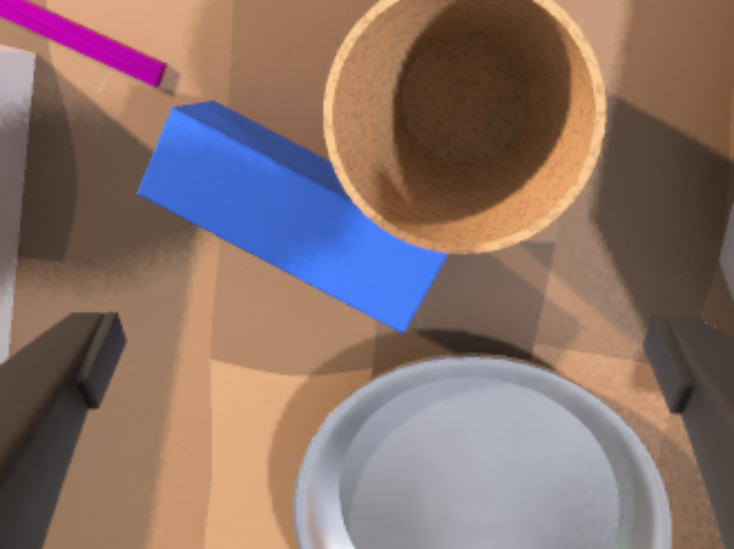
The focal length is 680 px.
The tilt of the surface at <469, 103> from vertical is 90 deg.
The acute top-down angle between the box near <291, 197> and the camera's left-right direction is 26 deg.
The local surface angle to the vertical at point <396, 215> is 4 deg.
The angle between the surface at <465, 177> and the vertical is 10 deg.
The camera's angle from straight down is 20 deg.
